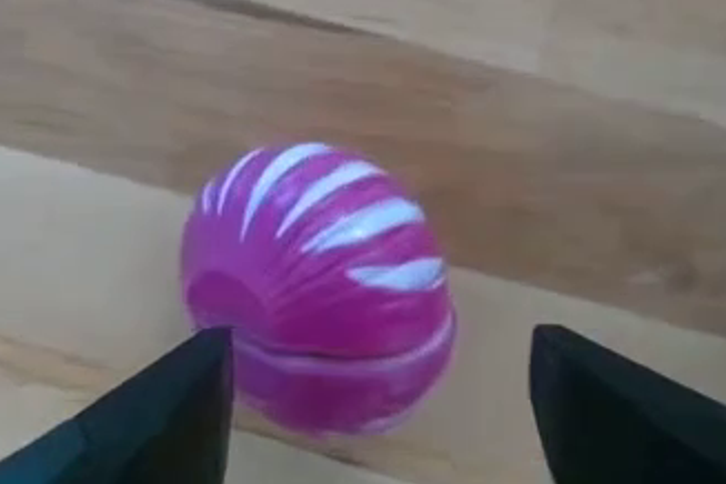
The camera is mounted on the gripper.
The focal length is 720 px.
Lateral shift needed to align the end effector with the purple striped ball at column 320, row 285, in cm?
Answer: 1.1 cm to the left
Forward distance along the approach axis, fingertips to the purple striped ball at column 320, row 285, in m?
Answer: 0.009 m
